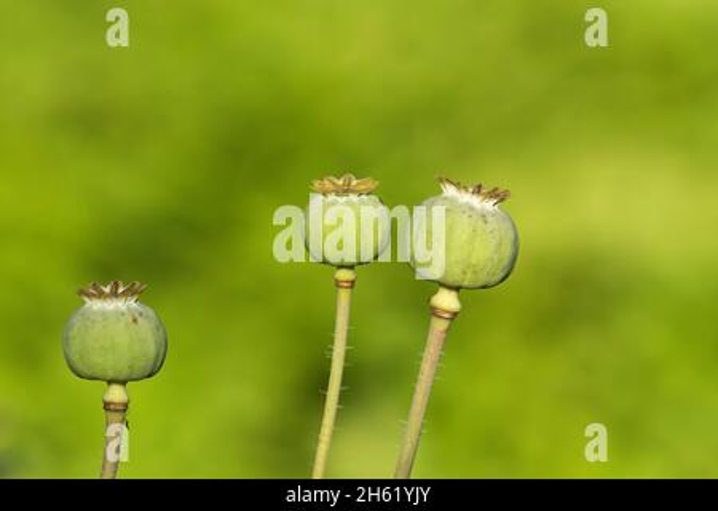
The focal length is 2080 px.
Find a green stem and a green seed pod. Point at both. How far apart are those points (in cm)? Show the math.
Green stem: at (335, 369), depth ≈ 80.2 cm
Green seed pod: at (469, 237), depth ≈ 79.2 cm
Gap across the image ≈ 7.2 cm
Depth gap = 80.2 − 79.2 = 1.0 cm
Distance = √(gap across the image² + depth gap²) = √(7.2² + 1.0²) = 7.3 cm
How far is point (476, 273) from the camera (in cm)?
79.4
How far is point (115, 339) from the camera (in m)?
0.80
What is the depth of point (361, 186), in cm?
81.5
